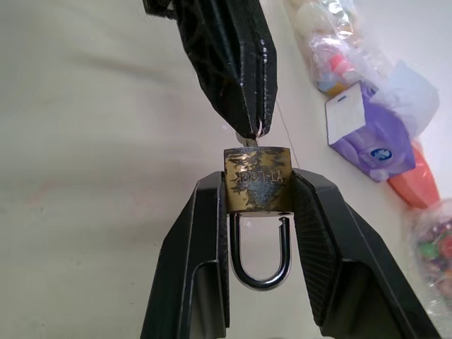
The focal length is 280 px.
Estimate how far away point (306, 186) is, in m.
0.083
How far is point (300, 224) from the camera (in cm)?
8.5
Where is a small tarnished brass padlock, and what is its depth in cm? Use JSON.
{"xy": [259, 180], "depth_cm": 9.3}
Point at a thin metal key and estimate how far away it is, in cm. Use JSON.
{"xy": [243, 140], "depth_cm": 10.4}
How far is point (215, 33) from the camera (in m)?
0.097
